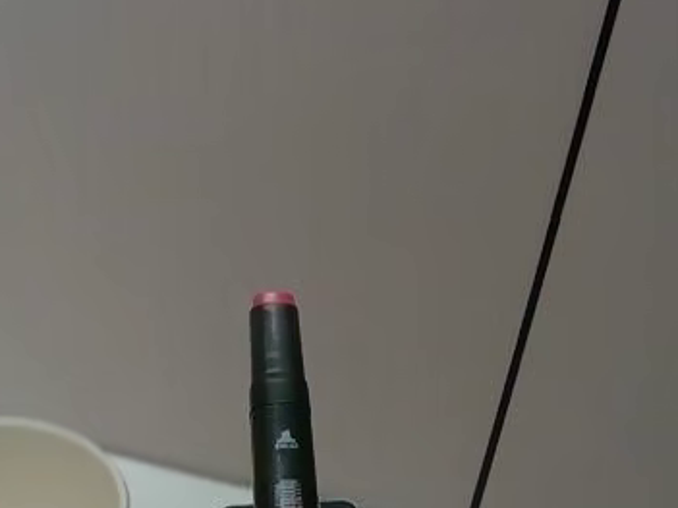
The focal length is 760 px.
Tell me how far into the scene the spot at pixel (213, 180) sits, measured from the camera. Approximately 13.5 in
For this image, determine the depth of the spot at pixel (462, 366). Approximately 13.8 in
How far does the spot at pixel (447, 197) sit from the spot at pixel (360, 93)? Approximately 2.2 in
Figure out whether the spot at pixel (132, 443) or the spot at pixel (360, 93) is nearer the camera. The spot at pixel (360, 93)
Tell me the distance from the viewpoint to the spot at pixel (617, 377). Approximately 13.2 in
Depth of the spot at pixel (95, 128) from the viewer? Approximately 13.7 in
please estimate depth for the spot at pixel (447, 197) Approximately 12.8 in
